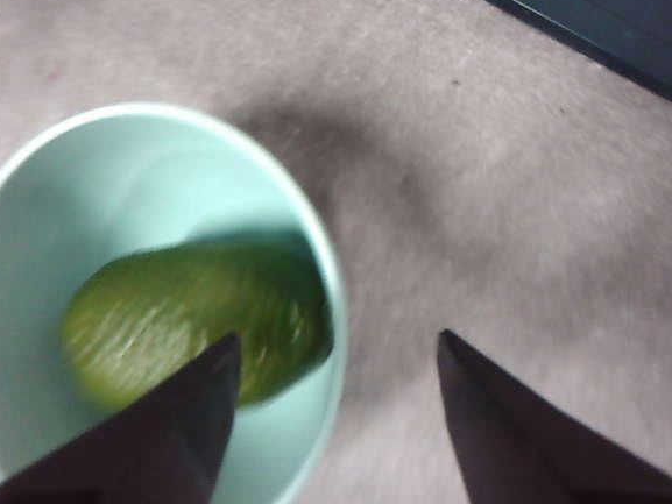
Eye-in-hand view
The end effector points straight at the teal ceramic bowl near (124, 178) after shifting 6.9 centimetres to the left and 2.4 centimetres up.
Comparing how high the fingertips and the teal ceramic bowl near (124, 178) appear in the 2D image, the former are lower.
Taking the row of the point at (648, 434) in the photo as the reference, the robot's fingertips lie above it.
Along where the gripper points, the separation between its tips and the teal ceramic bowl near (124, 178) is 6.0 centimetres.
